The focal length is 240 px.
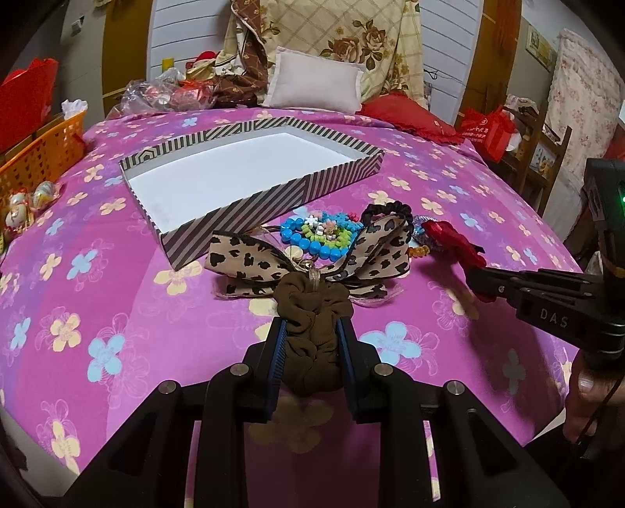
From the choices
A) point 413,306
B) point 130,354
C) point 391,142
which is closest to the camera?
point 130,354

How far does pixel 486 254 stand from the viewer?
0.816 ft

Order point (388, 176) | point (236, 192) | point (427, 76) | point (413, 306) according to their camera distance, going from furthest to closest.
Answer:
point (427, 76), point (388, 176), point (236, 192), point (413, 306)

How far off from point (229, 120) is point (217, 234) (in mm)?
537

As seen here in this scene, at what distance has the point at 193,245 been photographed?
171 millimetres

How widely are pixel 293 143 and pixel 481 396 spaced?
439 millimetres

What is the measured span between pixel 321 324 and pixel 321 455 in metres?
0.074

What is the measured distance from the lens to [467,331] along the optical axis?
16.6cm

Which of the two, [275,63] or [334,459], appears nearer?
[334,459]

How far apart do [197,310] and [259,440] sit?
0.095 meters

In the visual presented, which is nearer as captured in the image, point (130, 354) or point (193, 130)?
point (130, 354)

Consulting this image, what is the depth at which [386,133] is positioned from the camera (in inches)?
23.76

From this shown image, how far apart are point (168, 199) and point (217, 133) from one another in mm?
174

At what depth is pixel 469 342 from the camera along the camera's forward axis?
0.518 feet

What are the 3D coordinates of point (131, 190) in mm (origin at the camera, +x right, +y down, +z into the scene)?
(-191, -77, 193)

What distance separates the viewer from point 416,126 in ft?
2.217

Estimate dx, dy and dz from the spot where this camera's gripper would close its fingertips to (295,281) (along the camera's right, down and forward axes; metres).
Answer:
(-0.009, -0.023, 0.010)

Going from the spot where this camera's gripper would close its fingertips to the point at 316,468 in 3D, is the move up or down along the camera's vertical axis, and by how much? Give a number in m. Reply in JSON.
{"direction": "down", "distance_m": 0.073}

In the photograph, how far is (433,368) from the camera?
0.142m

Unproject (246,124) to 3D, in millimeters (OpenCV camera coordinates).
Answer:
(-116, -245, 363)

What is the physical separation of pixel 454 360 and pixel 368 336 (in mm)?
72

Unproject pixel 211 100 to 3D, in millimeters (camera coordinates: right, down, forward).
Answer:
(-404, -647, 736)

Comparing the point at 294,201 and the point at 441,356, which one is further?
the point at 294,201

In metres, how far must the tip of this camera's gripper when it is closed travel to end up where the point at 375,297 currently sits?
0.064

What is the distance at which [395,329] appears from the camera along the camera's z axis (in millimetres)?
162

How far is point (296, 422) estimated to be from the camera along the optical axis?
4.36 inches

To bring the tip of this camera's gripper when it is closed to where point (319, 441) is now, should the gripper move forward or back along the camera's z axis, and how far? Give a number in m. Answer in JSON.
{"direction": "back", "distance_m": 0.027}
